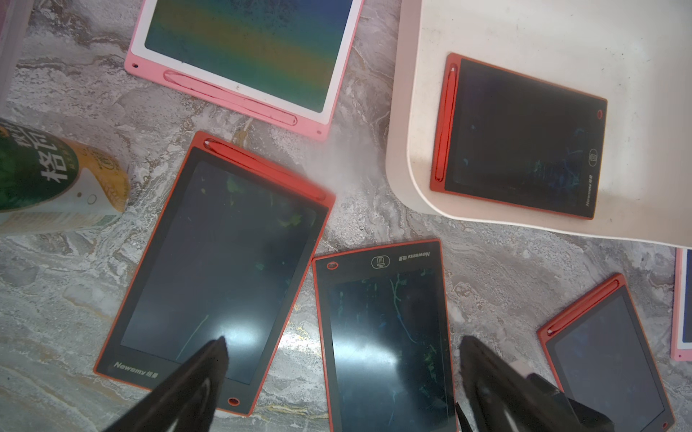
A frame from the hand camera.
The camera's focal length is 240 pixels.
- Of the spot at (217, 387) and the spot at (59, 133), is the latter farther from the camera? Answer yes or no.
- Yes.
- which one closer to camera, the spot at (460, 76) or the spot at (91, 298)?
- The spot at (91, 298).
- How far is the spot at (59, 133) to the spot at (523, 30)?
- Around 0.490m.
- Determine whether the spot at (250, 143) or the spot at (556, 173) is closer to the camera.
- The spot at (250, 143).
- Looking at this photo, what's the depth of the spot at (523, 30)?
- Around 0.289m.
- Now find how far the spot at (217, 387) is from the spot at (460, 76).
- Around 0.321m.
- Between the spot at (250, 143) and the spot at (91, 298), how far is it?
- Around 0.192m.
